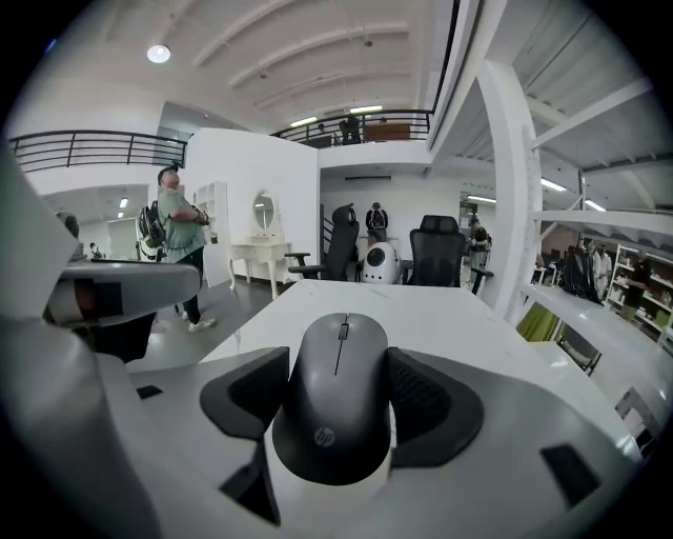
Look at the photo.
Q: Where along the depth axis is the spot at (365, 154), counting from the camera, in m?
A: 2.734 m
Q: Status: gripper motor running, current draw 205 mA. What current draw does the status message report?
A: The status message reports a current draw of 205 mA.
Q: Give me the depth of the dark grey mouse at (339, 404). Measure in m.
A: 0.062 m
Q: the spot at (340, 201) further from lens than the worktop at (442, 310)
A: yes
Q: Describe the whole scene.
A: A gripper is holding a dark computer mouse above a white table in a large, bright room with white walls and a high ceiling. Two black office chairs stand at the far end of the table, and a person with a backpack stands on the left near a white vanity table with a mirror. There are white shelves on the right and a railed upper level at the back.
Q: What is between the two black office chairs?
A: A rounded white object with a dark round patch on its front is between the chairs.
